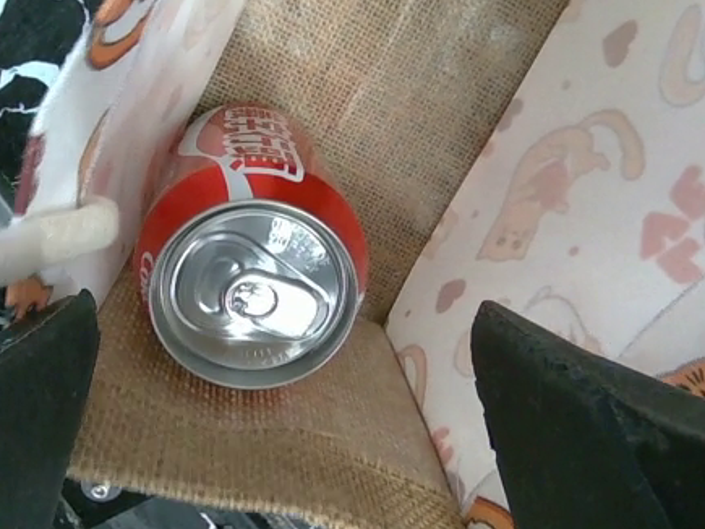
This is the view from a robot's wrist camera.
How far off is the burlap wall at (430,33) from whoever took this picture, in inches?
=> The burlap wall at (430,33) sits about 9.8 in away.
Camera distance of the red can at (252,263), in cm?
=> 15.8 cm.
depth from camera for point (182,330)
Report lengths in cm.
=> 15.8 cm or so.
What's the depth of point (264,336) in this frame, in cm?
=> Around 16.6 cm.
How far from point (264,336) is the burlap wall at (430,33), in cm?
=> I'd say 14.8 cm.
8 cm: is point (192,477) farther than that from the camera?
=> Yep
